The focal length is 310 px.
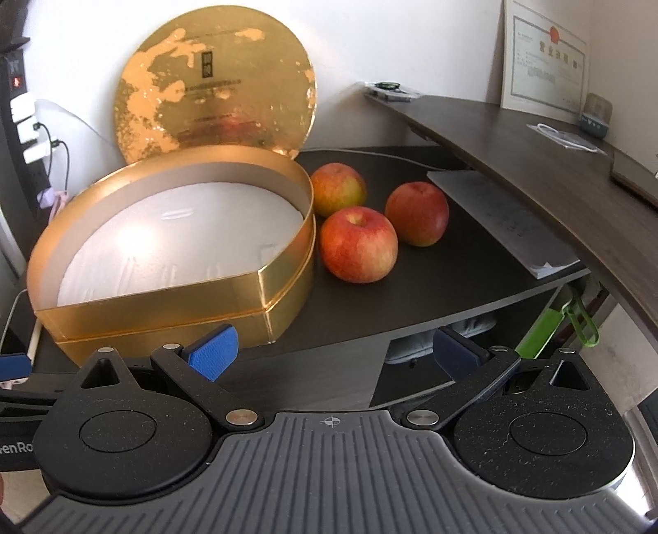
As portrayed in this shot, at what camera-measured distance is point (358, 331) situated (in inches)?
12.24

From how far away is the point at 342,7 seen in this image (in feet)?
1.427

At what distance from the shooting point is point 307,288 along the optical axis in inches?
12.66

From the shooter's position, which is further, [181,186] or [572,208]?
[181,186]

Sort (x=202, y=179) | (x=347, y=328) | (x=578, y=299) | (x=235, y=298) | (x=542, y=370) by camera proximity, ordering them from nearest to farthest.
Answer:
(x=542, y=370) → (x=235, y=298) → (x=347, y=328) → (x=202, y=179) → (x=578, y=299)

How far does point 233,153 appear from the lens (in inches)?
17.95

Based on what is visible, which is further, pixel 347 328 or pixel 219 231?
pixel 219 231

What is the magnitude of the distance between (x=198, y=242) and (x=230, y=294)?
17.0 cm

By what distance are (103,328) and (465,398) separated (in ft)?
0.934

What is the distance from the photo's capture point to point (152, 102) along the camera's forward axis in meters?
0.403

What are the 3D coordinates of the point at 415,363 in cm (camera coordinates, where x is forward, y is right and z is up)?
(56.6, 15.1, -19.3)

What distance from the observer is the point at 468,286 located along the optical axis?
359mm

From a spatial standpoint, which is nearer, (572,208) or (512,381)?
(512,381)

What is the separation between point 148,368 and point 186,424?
0.125ft

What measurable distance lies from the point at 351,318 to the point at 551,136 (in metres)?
0.543

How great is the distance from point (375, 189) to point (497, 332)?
17.69 inches

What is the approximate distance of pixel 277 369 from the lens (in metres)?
0.306

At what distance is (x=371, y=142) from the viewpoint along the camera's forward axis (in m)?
0.659

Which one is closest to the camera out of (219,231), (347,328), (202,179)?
(347,328)

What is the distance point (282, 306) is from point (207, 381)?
0.694ft

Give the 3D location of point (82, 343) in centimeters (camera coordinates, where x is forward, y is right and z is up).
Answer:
(21.6, -24.7, -7.6)

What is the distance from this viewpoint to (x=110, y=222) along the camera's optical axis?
1.289 feet

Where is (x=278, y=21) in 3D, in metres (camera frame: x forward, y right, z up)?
(0.394, -0.100, 0.412)
